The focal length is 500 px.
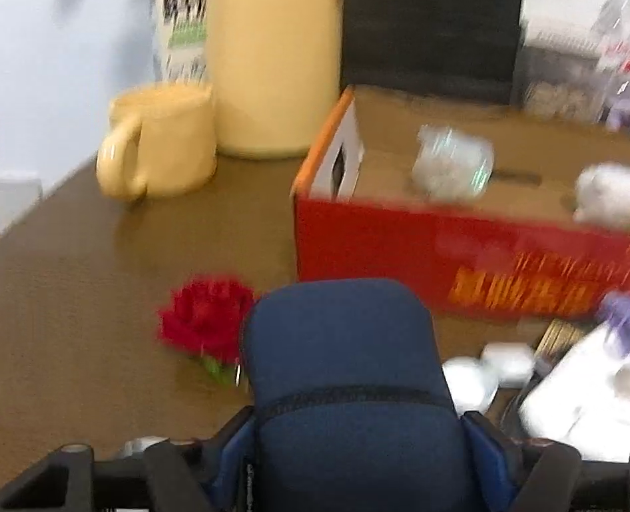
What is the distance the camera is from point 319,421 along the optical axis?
0.414 feet

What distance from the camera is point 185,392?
0.783 ft

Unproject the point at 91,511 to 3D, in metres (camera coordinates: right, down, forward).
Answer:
(-0.041, 0.044, 0.073)

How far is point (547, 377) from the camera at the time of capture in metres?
0.206

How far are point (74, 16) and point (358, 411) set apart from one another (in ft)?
2.807

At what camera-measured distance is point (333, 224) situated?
0.262m

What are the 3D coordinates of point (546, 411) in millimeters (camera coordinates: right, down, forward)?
(98, 65, 187)

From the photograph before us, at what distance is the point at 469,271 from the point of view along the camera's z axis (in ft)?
0.861

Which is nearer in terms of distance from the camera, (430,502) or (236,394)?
(430,502)

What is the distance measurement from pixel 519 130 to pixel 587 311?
0.231 metres

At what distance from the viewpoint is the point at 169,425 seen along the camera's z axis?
222 mm

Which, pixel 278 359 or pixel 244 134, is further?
pixel 244 134

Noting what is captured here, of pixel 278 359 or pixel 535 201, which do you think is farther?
pixel 535 201

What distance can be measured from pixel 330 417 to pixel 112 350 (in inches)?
7.23

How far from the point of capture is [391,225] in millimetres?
256

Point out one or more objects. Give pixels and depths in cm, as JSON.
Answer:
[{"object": "open red cardboard box", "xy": [534, 278], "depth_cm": 25.7}, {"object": "white cloth", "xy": [601, 405], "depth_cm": 18.3}, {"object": "dark blue soft pouch", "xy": [347, 385], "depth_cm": 13.5}]

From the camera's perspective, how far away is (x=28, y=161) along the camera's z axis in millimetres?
877

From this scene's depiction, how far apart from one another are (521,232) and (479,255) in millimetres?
26
